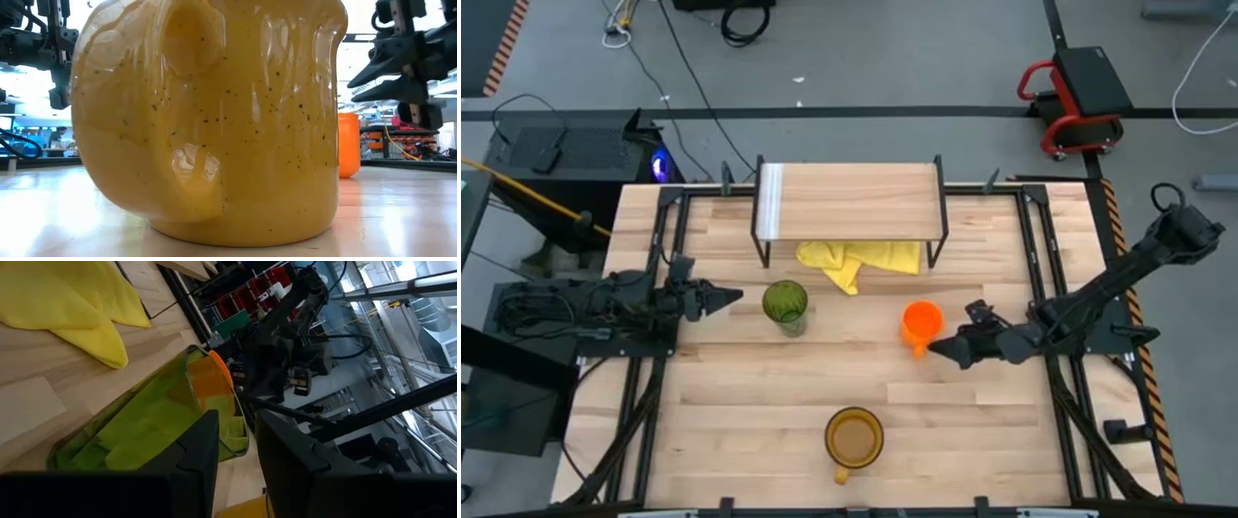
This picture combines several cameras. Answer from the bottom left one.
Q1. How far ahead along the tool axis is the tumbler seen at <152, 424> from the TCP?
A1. approx. 56 mm

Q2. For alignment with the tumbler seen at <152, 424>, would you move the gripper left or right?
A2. left

